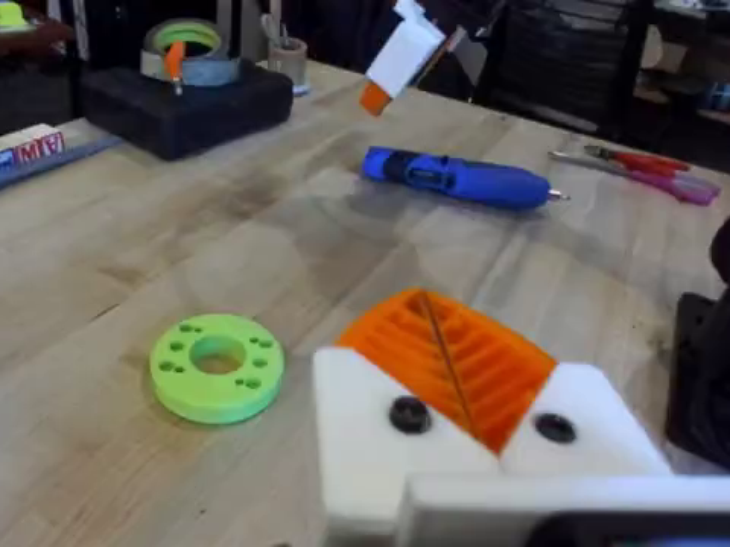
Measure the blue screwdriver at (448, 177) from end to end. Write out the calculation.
Actual size ≈ 24.6 cm
Endpoints: (364, 163), (568, 197)
Apparent size = √((568 - 364)² + (197 - 163)²) = 207 px
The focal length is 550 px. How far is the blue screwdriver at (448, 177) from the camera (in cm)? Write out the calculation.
Distance from the camera = focal length · actual size / apparent size = 550 · 24.6 / 207 = 65.4 cm
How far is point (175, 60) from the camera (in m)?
0.63
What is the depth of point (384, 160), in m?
0.63
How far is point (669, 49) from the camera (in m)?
1.63
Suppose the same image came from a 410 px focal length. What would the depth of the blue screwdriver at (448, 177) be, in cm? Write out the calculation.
Distance from the camera = focal length · actual size / apparent size = 410 · 24.6 / 207 = 48.7 cm
